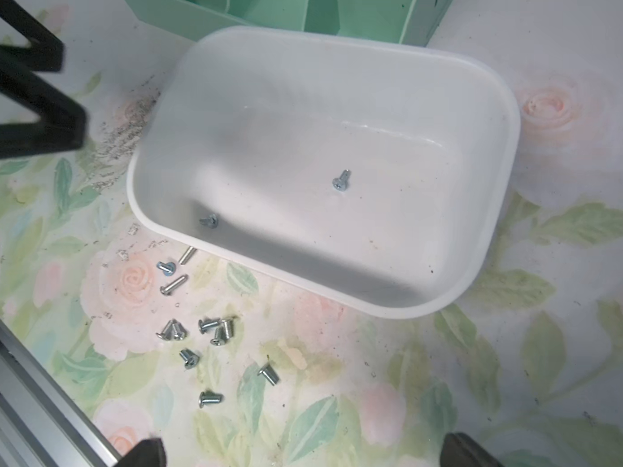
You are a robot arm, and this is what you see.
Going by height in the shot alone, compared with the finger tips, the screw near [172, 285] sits higher.
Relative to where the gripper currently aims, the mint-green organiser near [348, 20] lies 0.048 m right and 0.158 m up.
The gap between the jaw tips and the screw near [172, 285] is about 0.207 m.
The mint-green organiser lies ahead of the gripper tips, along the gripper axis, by 0.282 m.
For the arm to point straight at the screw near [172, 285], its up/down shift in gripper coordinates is 0.040 m down.
